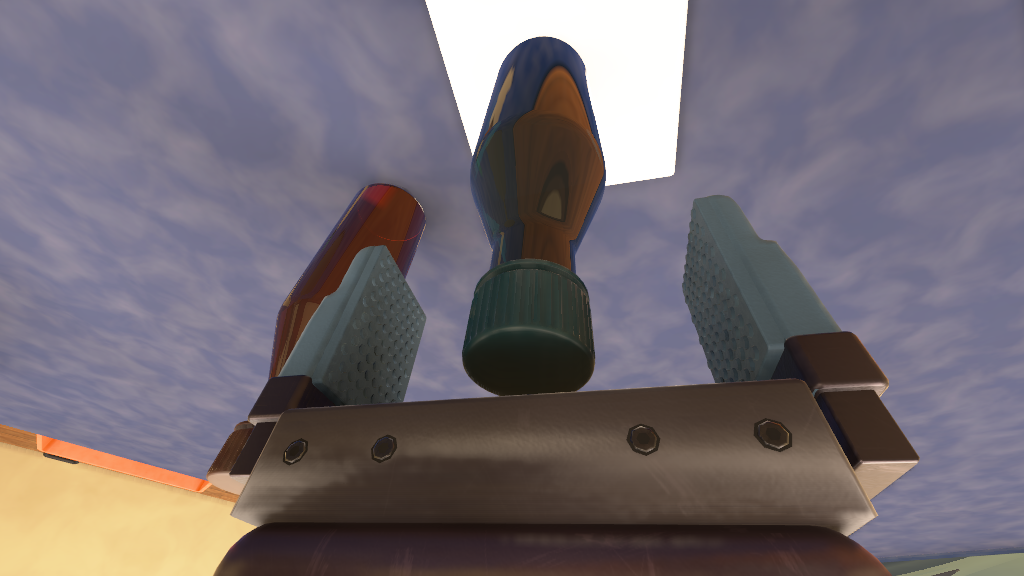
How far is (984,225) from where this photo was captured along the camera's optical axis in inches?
10.62

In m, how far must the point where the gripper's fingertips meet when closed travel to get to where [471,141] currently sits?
0.151

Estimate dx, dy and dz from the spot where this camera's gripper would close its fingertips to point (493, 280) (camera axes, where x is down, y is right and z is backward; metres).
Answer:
(0.005, -0.013, 0.039)

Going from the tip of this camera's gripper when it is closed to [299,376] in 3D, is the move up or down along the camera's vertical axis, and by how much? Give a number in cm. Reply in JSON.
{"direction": "down", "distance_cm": 2.8}

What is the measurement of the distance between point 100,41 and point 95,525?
4.894 m

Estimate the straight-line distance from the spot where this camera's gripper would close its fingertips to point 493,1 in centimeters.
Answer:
15.4

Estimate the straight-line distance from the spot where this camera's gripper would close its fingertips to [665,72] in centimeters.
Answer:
15.8

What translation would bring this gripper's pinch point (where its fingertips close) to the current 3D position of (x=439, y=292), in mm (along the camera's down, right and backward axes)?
(11, -77, -230)

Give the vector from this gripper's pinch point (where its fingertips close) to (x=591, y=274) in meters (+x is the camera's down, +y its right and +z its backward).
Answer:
(-0.005, 0.059, -0.199)

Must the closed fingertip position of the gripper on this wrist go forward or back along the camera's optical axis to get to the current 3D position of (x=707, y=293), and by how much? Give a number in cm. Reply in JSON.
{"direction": "back", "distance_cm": 2.5}

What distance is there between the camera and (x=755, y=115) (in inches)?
9.06

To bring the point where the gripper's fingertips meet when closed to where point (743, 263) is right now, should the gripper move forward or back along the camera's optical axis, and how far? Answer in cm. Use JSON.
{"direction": "back", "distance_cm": 4.3}

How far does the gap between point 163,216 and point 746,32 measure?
436 mm

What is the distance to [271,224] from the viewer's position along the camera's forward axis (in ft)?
1.042

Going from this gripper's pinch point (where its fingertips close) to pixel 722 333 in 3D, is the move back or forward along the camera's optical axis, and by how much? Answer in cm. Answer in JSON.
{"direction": "back", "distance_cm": 3.6}

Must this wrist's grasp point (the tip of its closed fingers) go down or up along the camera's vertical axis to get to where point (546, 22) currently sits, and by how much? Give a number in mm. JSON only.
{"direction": "up", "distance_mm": 131}

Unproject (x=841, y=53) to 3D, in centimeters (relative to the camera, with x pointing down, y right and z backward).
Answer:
(-12.5, 17.5, -20.5)

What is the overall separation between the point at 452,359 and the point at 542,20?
33.5cm

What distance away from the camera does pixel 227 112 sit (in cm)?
25.3

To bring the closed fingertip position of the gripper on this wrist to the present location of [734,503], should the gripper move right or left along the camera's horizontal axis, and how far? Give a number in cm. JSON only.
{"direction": "right", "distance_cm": 2.0}
